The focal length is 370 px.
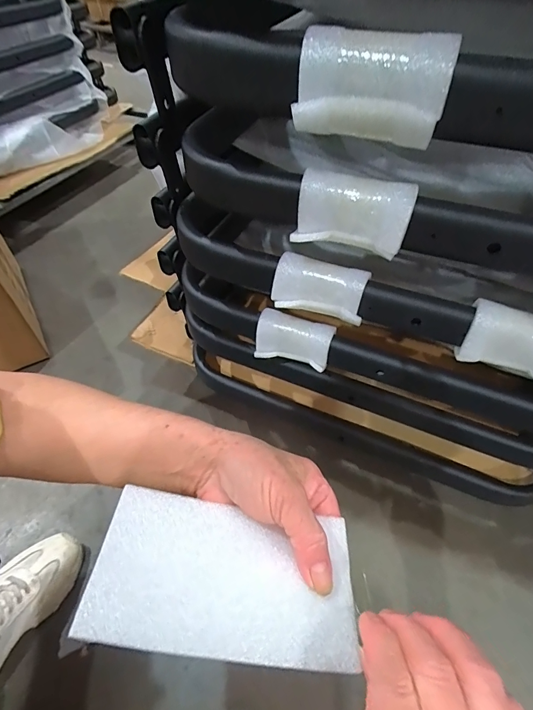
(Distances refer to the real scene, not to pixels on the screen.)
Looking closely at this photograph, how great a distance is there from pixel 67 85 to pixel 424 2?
4.320 feet

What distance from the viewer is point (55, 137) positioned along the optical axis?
115.6 cm

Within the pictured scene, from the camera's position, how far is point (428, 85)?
19.1 cm

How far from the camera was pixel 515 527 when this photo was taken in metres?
0.572

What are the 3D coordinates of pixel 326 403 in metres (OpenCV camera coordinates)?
(0.091, 0.073, 0.572)

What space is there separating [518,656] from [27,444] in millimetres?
645

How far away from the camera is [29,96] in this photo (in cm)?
106.9

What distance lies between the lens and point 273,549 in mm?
222

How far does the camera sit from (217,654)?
0.177 metres

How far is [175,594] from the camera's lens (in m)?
0.190

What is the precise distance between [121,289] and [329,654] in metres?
0.881

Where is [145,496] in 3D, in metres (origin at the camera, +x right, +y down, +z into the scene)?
(-0.072, 0.084, 0.223)

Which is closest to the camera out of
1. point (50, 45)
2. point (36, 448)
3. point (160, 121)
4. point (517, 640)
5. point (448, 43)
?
point (448, 43)

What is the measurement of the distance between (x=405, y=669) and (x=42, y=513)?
1.979 ft

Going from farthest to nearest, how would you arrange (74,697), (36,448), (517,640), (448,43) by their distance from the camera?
(517,640)
(74,697)
(36,448)
(448,43)

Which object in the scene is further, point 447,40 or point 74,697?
point 74,697

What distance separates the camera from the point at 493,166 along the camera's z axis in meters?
0.385

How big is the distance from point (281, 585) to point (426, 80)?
27.8cm

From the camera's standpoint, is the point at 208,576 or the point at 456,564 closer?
the point at 208,576

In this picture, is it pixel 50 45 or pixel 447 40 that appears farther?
pixel 50 45

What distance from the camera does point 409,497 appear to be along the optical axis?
24.07 inches

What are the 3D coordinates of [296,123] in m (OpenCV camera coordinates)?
(0.018, -0.140, 0.228)

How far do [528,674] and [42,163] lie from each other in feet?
5.022
